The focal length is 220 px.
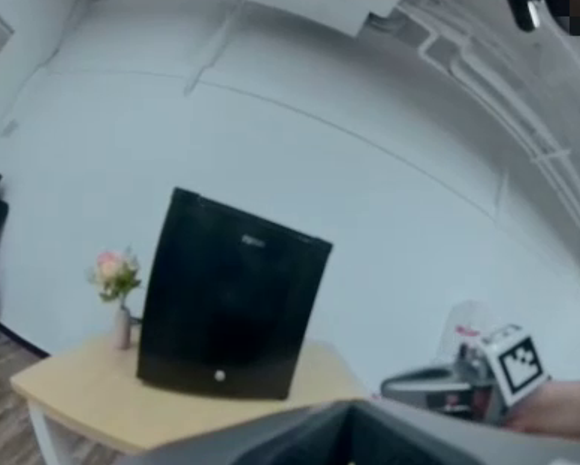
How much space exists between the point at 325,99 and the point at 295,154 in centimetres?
49.3

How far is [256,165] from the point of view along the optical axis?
1428 millimetres

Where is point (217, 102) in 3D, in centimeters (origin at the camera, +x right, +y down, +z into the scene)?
(-49.7, -86.2, 148.9)

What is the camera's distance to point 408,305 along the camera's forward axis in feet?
4.390

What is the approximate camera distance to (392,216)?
1428 millimetres

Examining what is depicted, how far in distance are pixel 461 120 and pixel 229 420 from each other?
2522 mm

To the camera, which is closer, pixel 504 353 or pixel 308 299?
pixel 504 353

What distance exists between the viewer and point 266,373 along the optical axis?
1.744 feet

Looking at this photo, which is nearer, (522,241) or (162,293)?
(162,293)

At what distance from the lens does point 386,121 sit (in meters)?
1.545

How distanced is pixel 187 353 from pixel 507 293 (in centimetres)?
241.8

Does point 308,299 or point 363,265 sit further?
point 363,265

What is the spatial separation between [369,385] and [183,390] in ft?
4.214

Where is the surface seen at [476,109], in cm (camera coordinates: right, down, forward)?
(167.3, -131.8, 168.1)

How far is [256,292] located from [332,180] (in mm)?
1074

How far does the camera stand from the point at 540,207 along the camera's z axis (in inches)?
63.19

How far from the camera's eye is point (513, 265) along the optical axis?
1458 mm

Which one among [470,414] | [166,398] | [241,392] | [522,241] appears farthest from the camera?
[522,241]

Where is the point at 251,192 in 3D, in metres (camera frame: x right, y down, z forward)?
(-0.227, -0.240, 1.401)

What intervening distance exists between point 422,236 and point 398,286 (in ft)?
1.328

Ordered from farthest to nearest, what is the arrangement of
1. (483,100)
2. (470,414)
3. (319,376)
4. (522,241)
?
(522,241) > (483,100) > (319,376) > (470,414)

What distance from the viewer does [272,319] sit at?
0.545 m

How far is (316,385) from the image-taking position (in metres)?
0.705
